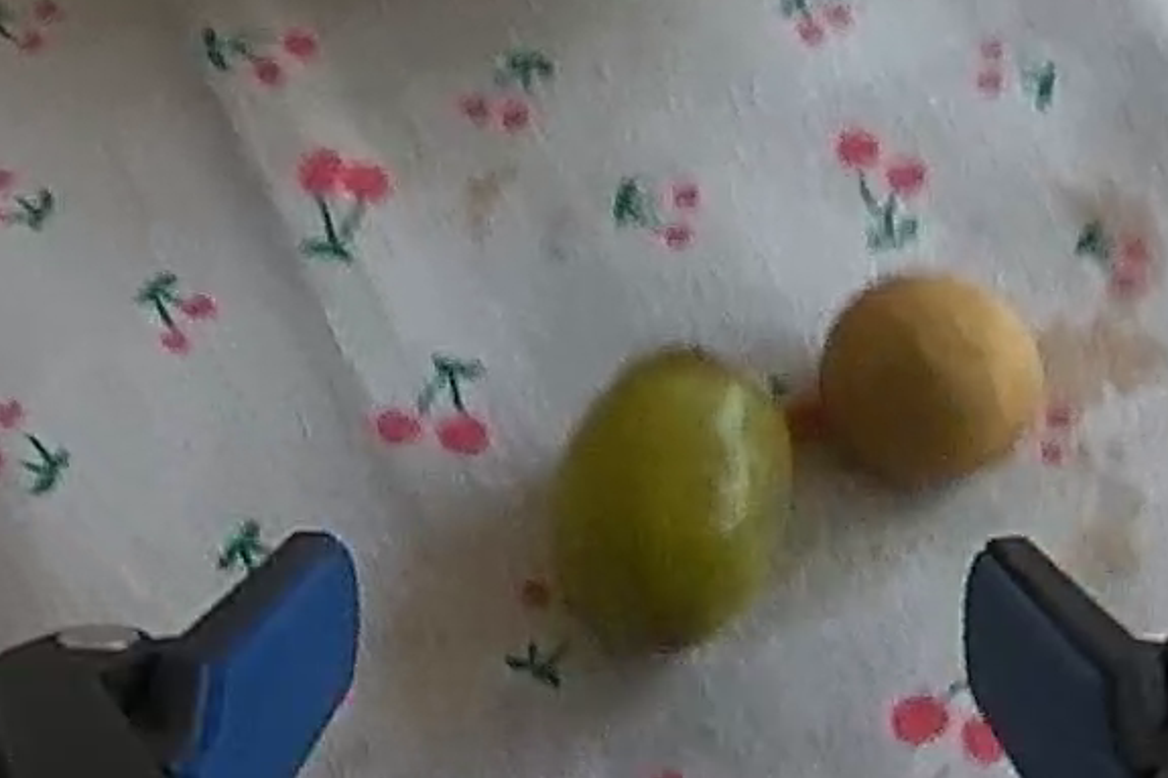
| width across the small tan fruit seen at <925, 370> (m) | 0.028 |
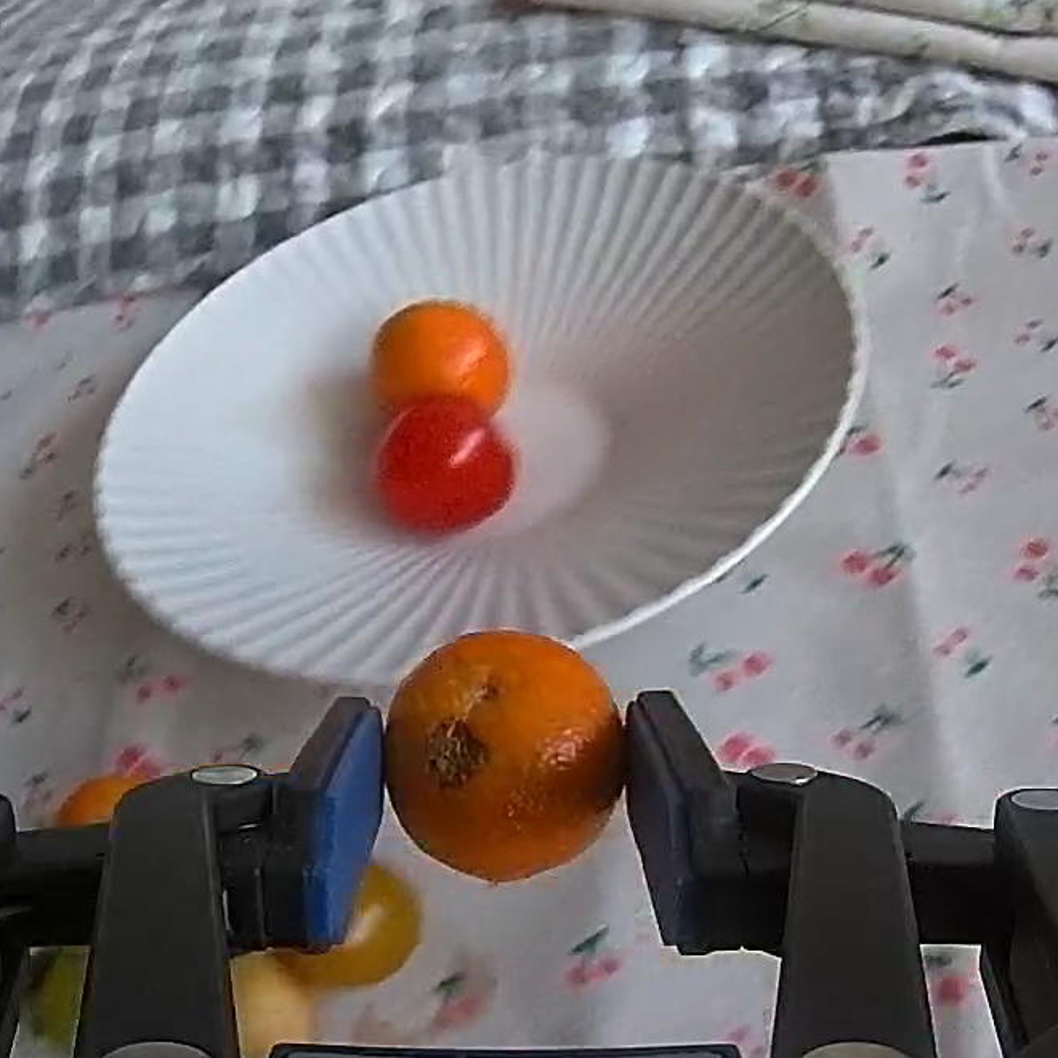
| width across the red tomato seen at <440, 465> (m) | 0.037 |
